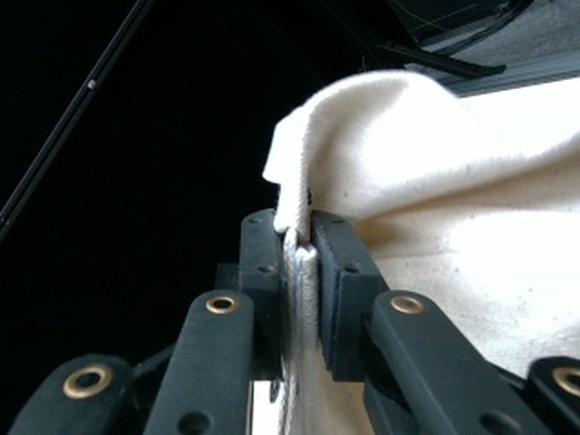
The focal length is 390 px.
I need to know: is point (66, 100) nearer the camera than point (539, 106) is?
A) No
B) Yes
A)

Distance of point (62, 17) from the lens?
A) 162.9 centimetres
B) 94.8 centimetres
B)

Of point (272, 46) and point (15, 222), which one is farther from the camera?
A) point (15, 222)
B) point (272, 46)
B)

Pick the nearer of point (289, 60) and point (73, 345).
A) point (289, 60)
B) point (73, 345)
B)

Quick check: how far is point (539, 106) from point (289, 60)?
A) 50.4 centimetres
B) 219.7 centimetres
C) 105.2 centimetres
C)

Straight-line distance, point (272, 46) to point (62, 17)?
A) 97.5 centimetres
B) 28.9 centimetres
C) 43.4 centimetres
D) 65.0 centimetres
D)

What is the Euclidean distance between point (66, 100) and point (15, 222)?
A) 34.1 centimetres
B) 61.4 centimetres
A)

